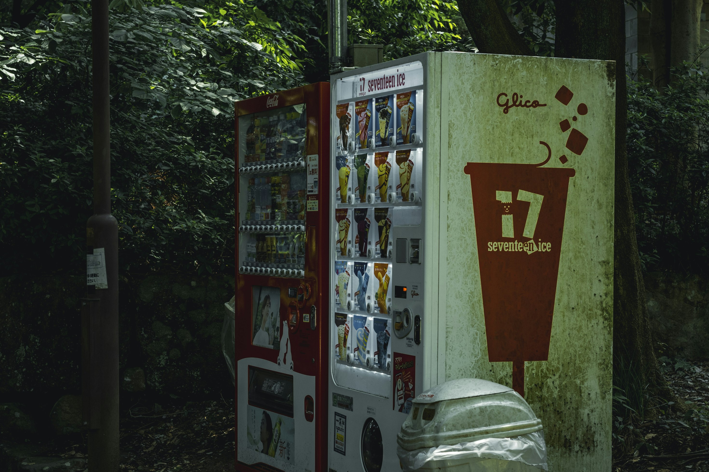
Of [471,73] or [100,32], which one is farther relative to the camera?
[100,32]

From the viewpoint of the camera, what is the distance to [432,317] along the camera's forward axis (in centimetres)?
449

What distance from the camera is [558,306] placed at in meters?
4.75

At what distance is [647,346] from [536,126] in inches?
104

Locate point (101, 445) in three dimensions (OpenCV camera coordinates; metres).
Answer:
(-1.89, 1.57, 6.60)

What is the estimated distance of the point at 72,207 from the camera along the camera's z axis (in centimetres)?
819

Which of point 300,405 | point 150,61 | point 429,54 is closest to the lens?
point 429,54

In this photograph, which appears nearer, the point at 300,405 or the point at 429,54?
the point at 429,54

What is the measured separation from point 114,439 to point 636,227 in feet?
20.6

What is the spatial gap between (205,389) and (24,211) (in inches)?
95.2

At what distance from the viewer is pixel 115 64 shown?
325 inches

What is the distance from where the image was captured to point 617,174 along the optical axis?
6480mm

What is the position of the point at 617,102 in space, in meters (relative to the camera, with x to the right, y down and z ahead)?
(1.94, -0.99, 6.49)

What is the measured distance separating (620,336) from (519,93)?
2521 mm

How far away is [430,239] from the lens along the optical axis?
14.7 ft

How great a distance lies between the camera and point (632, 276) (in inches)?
254

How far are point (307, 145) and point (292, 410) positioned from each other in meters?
1.71

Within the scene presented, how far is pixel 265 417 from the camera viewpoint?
6003 millimetres

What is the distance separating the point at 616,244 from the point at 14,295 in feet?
17.4

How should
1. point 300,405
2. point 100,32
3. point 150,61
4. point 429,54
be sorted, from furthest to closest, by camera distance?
1. point 150,61
2. point 100,32
3. point 300,405
4. point 429,54

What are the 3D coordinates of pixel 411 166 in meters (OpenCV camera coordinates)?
(0.31, -0.38, 4.78)

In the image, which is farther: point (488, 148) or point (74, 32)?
point (74, 32)

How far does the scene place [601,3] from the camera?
6.41m
